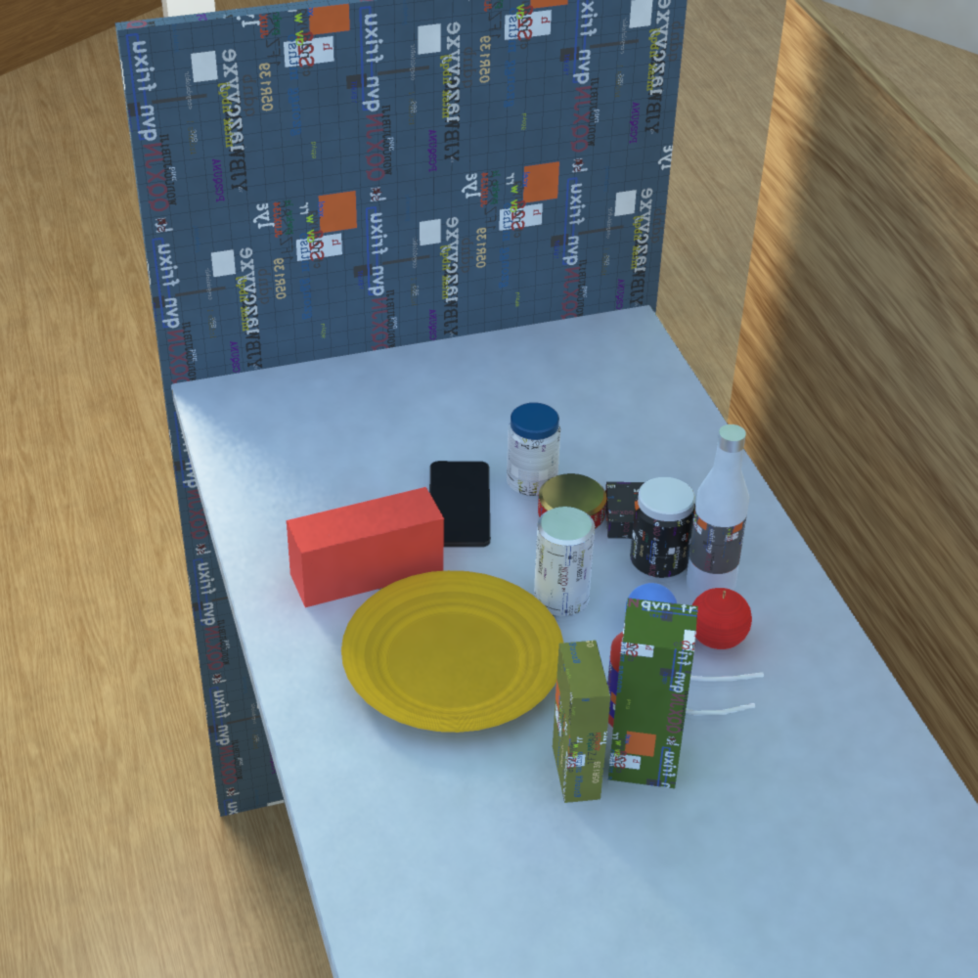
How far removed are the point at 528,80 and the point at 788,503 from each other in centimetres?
76.6

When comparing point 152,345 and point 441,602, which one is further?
point 152,345

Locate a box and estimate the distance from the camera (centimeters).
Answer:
(652, 691), 174.9 centimeters

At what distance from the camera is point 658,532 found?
2.033 m

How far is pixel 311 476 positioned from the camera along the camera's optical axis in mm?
2218

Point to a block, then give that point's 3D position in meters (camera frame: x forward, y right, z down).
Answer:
[365, 546], at (2.010, -0.144, 0.067)

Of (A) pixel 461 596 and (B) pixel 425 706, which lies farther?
(A) pixel 461 596

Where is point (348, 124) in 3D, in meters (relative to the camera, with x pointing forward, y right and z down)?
(2.186, -0.178, -0.463)

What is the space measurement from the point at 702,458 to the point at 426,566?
1.395 ft

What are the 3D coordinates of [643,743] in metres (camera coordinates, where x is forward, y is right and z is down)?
(1.802, 0.161, 0.267)

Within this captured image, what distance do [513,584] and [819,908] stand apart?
532 mm

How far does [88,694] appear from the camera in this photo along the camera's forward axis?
3175 mm

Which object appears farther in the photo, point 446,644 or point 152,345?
point 152,345

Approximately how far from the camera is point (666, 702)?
1.756 metres

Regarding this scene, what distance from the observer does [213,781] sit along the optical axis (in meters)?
3.026

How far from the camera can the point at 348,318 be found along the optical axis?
237.8cm

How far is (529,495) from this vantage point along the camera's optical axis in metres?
2.192

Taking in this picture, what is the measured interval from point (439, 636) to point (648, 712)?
1.069ft

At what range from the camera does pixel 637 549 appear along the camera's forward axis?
207.3cm
